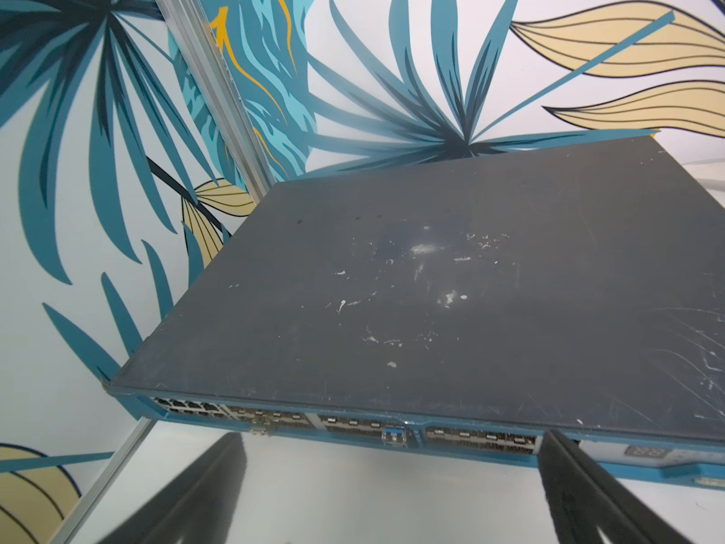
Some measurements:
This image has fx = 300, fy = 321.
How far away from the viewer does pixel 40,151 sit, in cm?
Approximately 27.4 centimetres
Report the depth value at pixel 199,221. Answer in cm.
Approximately 41.2 centimetres
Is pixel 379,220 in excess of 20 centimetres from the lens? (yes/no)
Yes
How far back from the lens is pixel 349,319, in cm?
Approximately 22.0 centimetres
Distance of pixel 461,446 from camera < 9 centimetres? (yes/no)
No
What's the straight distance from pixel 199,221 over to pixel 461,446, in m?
Approximately 0.391 metres
